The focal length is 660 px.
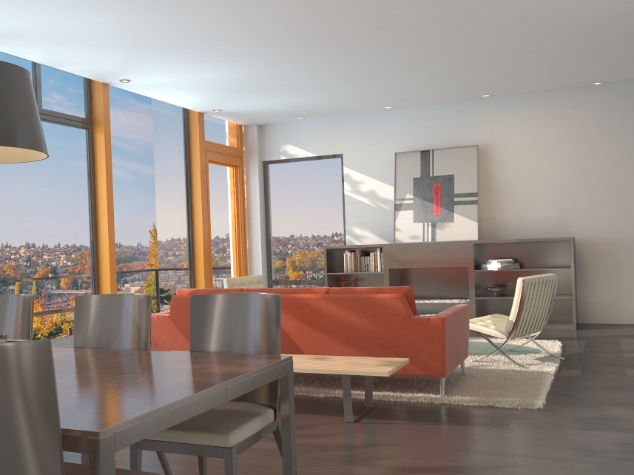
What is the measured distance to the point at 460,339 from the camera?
5.19 m

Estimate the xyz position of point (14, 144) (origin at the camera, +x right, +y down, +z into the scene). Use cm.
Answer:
(-118, -36, 258)

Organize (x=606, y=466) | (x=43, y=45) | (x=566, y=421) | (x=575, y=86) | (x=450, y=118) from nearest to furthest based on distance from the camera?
(x=606, y=466)
(x=566, y=421)
(x=43, y=45)
(x=575, y=86)
(x=450, y=118)

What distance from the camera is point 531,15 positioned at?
583 centimetres

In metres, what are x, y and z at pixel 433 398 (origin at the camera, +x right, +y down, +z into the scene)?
(0.85, 1.18, 4.76)

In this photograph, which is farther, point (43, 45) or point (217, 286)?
point (217, 286)

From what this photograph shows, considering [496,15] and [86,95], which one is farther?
[86,95]

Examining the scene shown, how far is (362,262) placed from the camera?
940cm

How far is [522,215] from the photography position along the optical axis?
9.04 meters

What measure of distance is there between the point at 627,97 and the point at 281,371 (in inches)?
298

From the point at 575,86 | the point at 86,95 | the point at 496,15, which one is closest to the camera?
the point at 496,15

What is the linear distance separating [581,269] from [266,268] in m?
4.78

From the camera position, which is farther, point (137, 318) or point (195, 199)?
point (195, 199)

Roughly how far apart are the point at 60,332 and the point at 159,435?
504 centimetres

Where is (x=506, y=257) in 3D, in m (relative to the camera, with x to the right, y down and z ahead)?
(2.60, 0.27, 8.98)

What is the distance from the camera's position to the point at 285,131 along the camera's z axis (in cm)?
1049

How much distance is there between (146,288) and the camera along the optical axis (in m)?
8.51

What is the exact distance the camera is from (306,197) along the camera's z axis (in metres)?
10.4

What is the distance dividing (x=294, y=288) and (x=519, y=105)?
17.6 feet

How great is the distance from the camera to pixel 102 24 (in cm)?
570

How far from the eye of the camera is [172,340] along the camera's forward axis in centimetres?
560

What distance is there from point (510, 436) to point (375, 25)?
12.4 feet

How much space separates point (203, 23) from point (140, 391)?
431 centimetres
